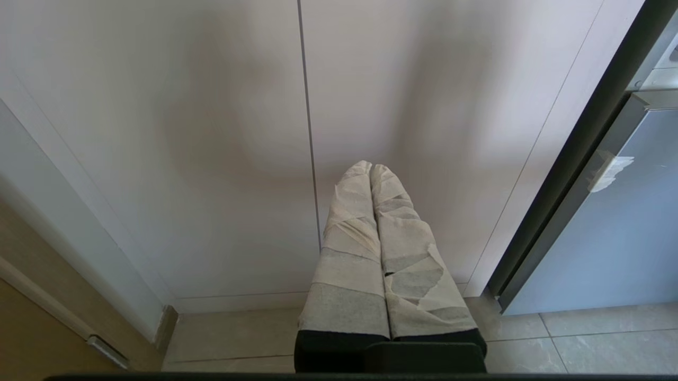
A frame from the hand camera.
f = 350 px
When you look at this photo, can you tell me which of the two, pixel (454, 50) or pixel (186, 336), is positioned farther away from the camera that took it?
pixel (186, 336)
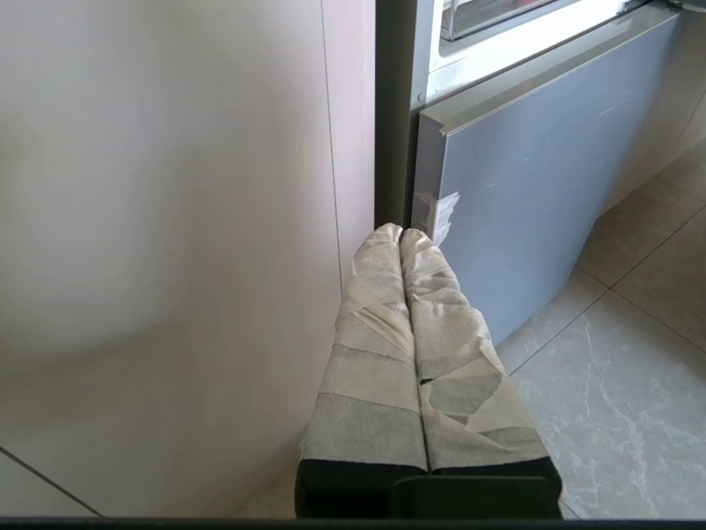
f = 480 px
When you look at this photo, can you tell me which of the two, pixel (677, 123) or pixel (176, 28), is positioned farther away from the camera that took it?
pixel (677, 123)
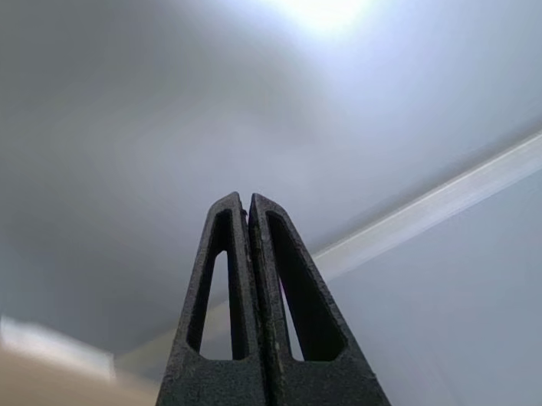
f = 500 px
When you look at this photo, can you tell me which of the two, pixel (176, 281) or pixel (536, 8), is positioned farther away from the camera that took it?
pixel (176, 281)
